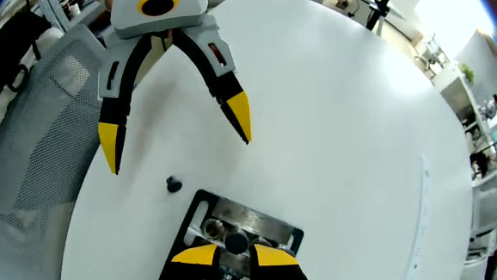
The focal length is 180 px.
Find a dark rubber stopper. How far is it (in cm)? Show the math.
Pixel: (236, 242)
Edges: (224, 243), (248, 243)
Size in pixels = 248 - 224 = 24 px
True size ≈ 1.7 cm
Depth = focal length × true size / size in pixels = 180 × 1.7 / 24 = 12.8 cm
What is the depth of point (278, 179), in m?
0.222
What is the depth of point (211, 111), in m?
0.248
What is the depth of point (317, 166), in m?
0.227
